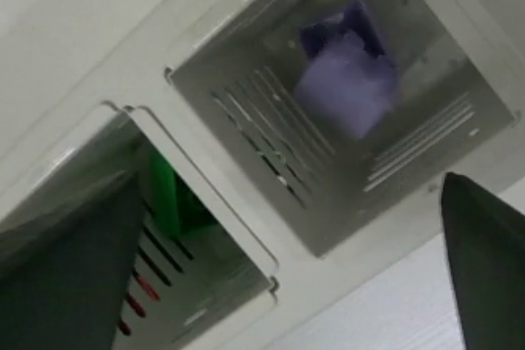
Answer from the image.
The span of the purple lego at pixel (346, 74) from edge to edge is 45 millimeters.
